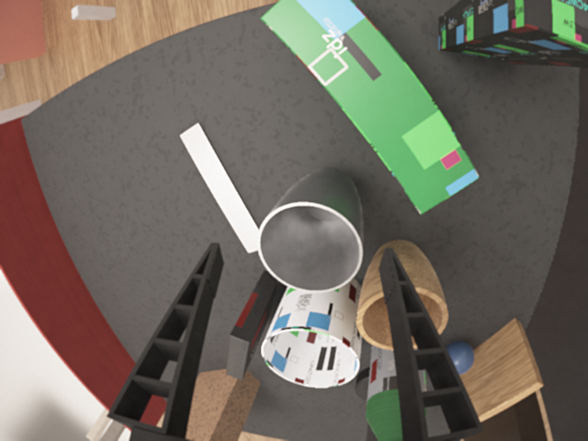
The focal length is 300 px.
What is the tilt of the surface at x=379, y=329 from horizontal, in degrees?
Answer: 88°
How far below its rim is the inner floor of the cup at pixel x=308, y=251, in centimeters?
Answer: 8.9 cm
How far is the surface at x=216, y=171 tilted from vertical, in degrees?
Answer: 90°
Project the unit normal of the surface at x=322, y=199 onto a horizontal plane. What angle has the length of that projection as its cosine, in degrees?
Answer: 0°
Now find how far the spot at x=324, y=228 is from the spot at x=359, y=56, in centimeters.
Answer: 16.0 cm
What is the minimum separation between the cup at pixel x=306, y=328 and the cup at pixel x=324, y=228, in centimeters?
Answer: 4.6 cm
